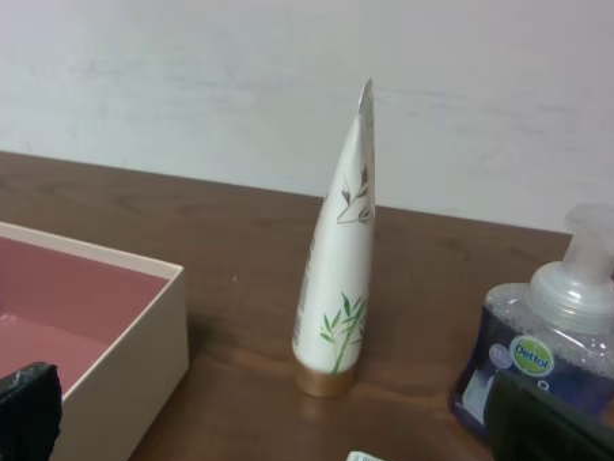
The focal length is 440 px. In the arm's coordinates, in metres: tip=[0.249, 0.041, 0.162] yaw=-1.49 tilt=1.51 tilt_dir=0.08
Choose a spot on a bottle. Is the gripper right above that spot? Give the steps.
Bottle: at (553, 339)
Where the gripper would land: below the image
Gap right in the image ≈ 0.155 m
Gap up in the image ≈ 0.117 m
Image right, in the arm's axes = (cos(yaw), sin(yaw)) = (cos(-1.49), sin(-1.49)) = (0.081, -0.997)
Image up, in the arm's axes = (-sin(yaw), cos(yaw)) = (0.997, 0.081)
Move = gap right × image right + gap up × image up = 0.155 × (0.081, -0.997) + 0.117 × (0.997, 0.081) = (0.129, -0.145) m
Target = tip + move = (0.249, 0.041) + (0.129, -0.145) = (0.378, -0.104) m
Length of the move = √(0.129² + (-0.145)²) = 0.194 m
Lined up (within 0.02 m)? 0.194 ≥ 0.02, so no
